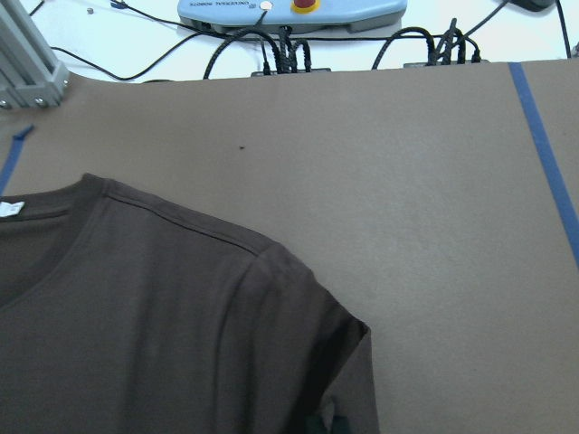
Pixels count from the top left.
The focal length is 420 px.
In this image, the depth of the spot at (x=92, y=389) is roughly 0.235 m.
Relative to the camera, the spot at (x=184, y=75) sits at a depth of 0.526 m.
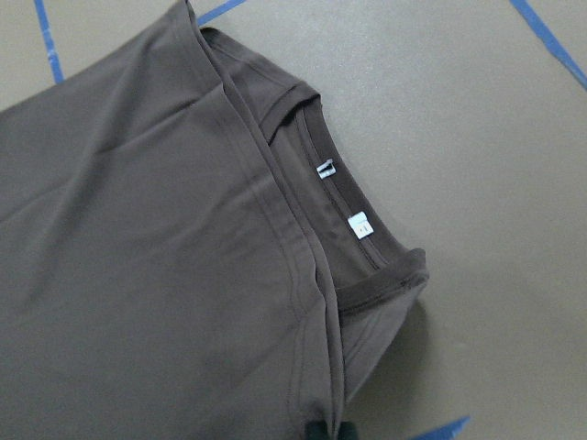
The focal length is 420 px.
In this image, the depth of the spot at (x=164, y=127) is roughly 0.356 m.
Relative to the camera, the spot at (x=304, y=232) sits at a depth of 0.309 m.
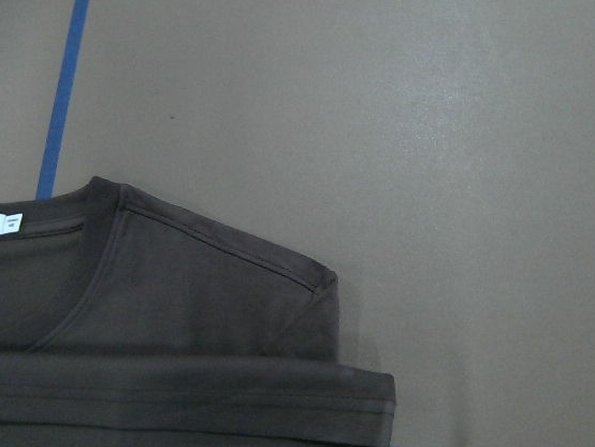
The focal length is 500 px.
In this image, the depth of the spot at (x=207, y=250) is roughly 0.290 m.
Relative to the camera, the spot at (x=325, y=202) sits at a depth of 0.295 m.
